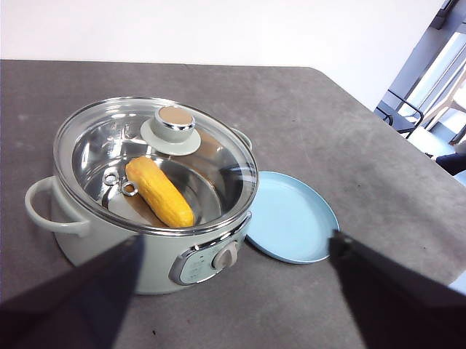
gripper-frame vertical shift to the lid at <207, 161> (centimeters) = down by 9
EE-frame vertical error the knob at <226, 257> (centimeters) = down by 15
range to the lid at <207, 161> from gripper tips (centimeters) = 38
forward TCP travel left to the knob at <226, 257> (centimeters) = 21
